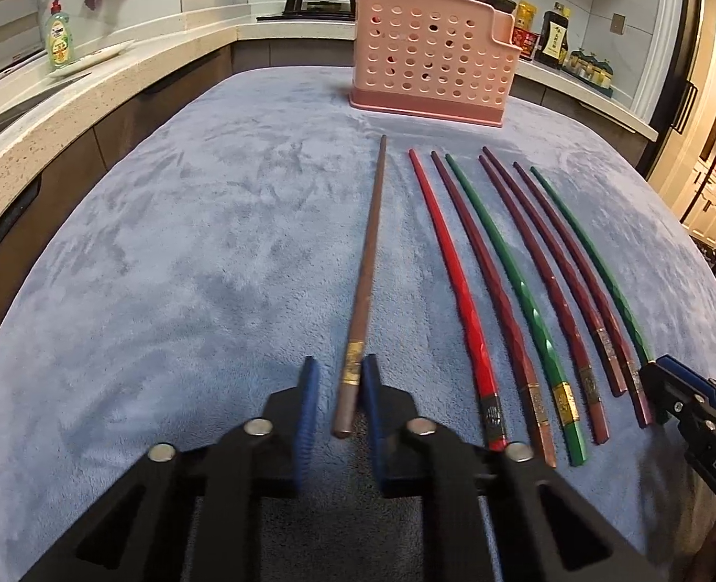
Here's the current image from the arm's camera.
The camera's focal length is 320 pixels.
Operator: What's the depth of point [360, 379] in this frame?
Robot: 12.3 cm
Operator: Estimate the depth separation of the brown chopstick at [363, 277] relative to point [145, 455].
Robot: 9.9 cm
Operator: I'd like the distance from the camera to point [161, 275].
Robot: 14.4 cm
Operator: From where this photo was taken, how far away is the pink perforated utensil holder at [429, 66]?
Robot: 26.9 cm
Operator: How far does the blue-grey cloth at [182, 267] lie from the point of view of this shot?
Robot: 15.0 cm
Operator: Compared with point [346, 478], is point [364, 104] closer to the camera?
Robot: no
